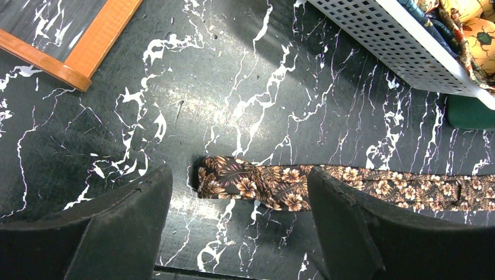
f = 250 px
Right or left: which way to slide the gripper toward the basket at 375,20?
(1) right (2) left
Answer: (1)
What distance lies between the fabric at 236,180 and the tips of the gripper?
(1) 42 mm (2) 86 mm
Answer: (2)
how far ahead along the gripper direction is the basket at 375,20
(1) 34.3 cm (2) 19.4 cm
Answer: (2)
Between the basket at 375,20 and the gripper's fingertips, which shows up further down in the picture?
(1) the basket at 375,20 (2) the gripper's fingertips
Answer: (2)
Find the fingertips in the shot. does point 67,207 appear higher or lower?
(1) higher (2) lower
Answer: (2)
